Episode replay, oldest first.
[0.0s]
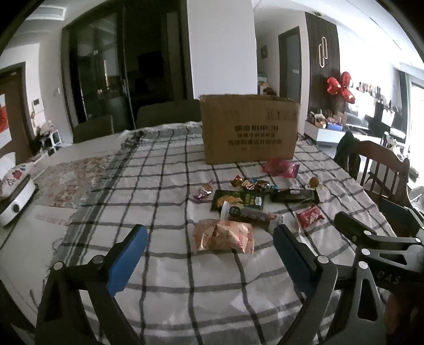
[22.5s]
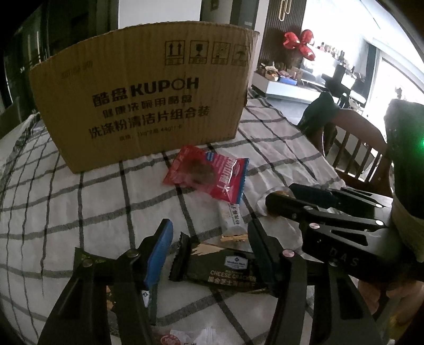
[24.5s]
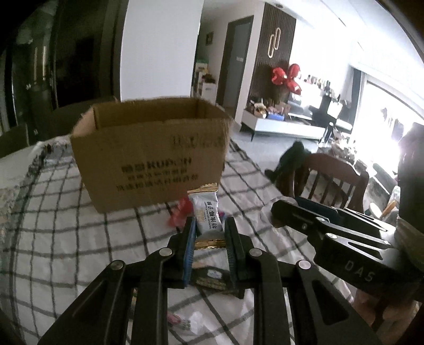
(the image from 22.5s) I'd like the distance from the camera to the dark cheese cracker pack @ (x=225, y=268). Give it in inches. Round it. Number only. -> 4
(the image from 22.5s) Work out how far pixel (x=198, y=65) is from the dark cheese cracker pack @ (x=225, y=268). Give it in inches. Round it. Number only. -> 7
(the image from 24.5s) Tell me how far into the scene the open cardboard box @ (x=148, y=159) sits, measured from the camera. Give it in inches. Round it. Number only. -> 8
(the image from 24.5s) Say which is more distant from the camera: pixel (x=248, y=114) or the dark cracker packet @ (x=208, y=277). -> pixel (x=248, y=114)
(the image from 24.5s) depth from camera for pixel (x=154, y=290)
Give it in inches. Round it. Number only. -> 2
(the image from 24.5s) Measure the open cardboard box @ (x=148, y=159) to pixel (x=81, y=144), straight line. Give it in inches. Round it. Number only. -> 4
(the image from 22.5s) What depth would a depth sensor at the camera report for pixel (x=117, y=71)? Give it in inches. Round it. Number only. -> 4
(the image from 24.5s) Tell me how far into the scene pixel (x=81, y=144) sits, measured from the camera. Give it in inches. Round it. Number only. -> 6
